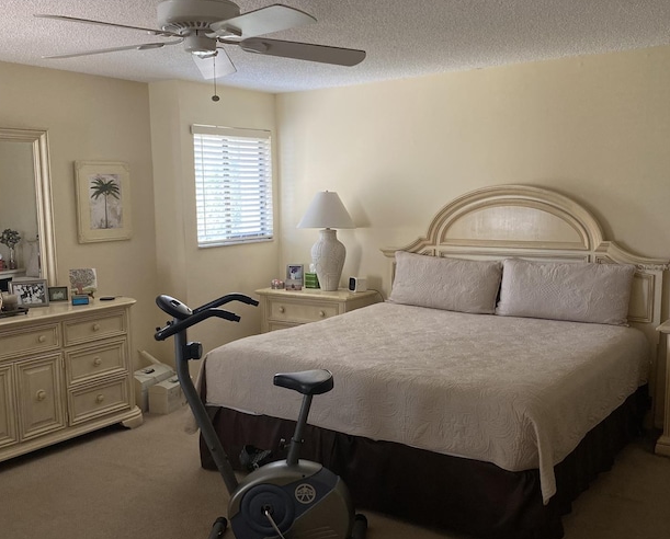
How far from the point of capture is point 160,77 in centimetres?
482

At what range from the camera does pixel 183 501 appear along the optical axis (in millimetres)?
3366

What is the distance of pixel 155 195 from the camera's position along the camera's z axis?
518 cm

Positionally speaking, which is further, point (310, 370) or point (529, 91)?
point (529, 91)

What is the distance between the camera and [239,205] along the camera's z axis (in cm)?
561

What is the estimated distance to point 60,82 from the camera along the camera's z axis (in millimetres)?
4491

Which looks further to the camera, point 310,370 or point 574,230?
point 574,230

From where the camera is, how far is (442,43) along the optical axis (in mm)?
3856

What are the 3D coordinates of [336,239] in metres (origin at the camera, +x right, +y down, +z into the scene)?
(0.01, -0.23, 5.32)

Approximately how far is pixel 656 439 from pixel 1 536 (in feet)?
11.5

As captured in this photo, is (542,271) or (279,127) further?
(279,127)

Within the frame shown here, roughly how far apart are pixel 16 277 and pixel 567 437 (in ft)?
10.9

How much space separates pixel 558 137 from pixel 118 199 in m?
3.06

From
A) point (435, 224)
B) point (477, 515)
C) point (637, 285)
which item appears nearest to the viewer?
point (477, 515)

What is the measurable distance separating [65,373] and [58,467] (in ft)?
1.83

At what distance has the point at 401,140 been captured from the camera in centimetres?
520

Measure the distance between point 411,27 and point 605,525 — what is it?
252cm

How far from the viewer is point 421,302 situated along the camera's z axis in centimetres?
478

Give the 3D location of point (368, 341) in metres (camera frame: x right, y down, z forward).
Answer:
(0.19, 0.40, 3.79)

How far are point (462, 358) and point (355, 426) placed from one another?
65 centimetres

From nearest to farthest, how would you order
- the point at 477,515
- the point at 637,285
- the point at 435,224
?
the point at 477,515, the point at 637,285, the point at 435,224

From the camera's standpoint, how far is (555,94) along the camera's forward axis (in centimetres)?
450

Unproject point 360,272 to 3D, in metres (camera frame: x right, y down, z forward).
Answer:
(0.20, 0.02, 5.53)
